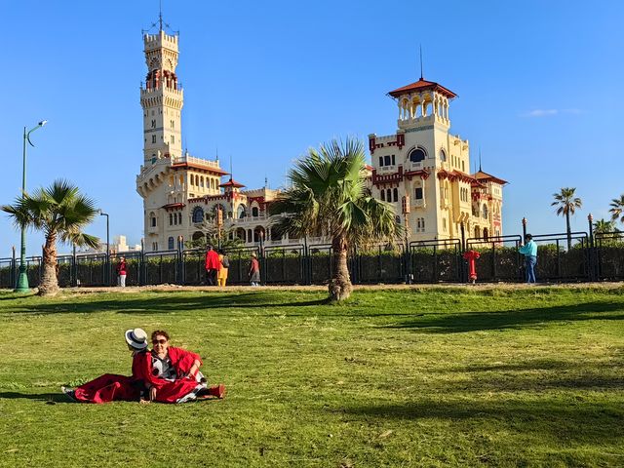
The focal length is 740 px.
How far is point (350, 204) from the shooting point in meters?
19.8

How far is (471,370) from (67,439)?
16.2ft

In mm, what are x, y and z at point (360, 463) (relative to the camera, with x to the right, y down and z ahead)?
(344, 1639, 5277)

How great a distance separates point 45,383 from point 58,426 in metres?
2.71

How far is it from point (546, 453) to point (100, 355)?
875cm

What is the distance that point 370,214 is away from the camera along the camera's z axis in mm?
20094

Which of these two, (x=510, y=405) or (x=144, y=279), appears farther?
(x=144, y=279)

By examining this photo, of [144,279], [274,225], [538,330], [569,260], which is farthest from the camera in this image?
[144,279]

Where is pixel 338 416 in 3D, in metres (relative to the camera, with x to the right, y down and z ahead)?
(0.24, 1.65, 6.66)

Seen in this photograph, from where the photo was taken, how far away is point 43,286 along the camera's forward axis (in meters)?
26.6

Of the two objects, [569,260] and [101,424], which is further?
[569,260]

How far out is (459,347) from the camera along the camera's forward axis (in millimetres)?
11523

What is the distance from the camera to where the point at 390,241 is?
70.2 feet

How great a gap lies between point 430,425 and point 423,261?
22508 mm

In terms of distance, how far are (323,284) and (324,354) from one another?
1680 centimetres

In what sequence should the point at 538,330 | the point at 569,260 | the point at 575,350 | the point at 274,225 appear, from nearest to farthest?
the point at 575,350
the point at 538,330
the point at 274,225
the point at 569,260

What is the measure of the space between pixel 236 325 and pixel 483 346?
6631 millimetres

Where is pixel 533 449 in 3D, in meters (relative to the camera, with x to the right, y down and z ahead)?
(1.63, 1.59, 5.44)

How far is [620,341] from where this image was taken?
38.3 feet

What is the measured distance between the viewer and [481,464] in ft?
17.0

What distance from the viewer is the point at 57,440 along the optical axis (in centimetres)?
614

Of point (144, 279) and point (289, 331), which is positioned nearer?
point (289, 331)

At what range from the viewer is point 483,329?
563 inches
